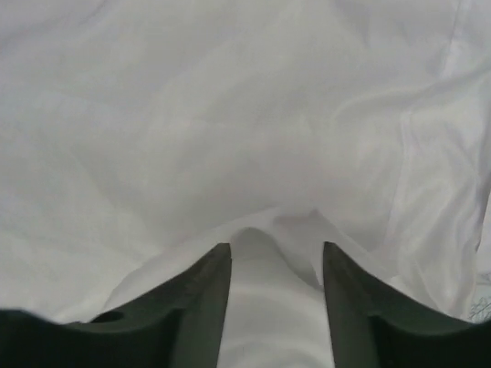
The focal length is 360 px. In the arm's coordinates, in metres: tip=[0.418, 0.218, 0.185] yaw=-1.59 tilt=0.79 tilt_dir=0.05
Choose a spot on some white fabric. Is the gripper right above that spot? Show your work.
White fabric: pixel (277, 118)
Where the gripper would land: (292, 211)
Offset right in the picture: about -0.013 m
Offset up in the picture: about 0.081 m
Picture right, in the arm's axes = (cos(yaw), sin(yaw)) = (cos(-1.59), sin(-1.59)) = (-0.019, -1.000)
Picture up, in the arm's axes = (-sin(yaw), cos(yaw)) = (1.000, -0.019)
Move = offset right * picture right + offset up * picture up = -0.013 * (-0.019, -1.000) + 0.081 * (1.000, -0.019) = (0.081, 0.011) m
New position = tip + move = (0.418, 0.218) + (0.081, 0.011) = (0.499, 0.229) m
Distance to move = sqrt(0.081^2 + 0.011^2) = 0.082 m
Lined up (within 0.02 m)? 0.082 >= 0.02, so no
